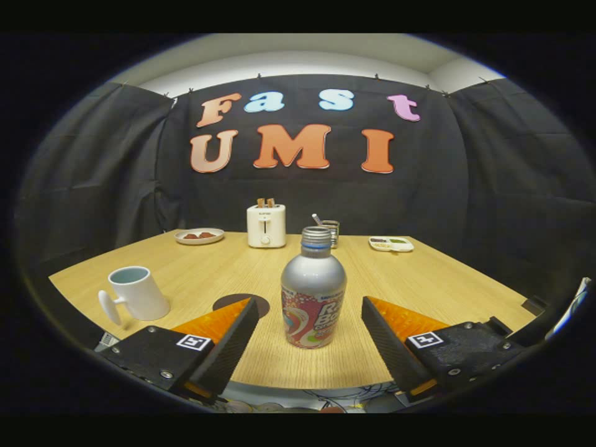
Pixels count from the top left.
Depth check: which is nearer the camera, the spot at pixel column 432, row 197 or the spot at pixel column 343, row 358? spot at pixel column 343, row 358
Please report how much more distance separates the camera from the spot at pixel column 404, row 212 than from the spot at pixel column 257, row 287. Report lengths in centimetres. Just the number. 43.5
From where this photo was taken, how far away is the spot at pixel column 171, row 221? Report lengths in centimetres. Just the number. 108.9
Measure the straight-line distance from the spot at pixel column 257, row 287 to the spot at pixel column 343, row 358. Report lengths in centimetres. Just the number. 25.9
Looking at this photo, what's the depth of the spot at pixel column 408, row 99? Report lengths in centimetres. Just the number. 75.4
In three-dimensional space, how far apart are the spot at pixel column 404, row 212 and the spot at pixel column 171, row 221? Report lengths in centimetres. Just the number. 133.0
Give the depth of the spot at pixel column 406, row 108 relative to the camera. Report lengths in centimetres. Just the number. 76.7
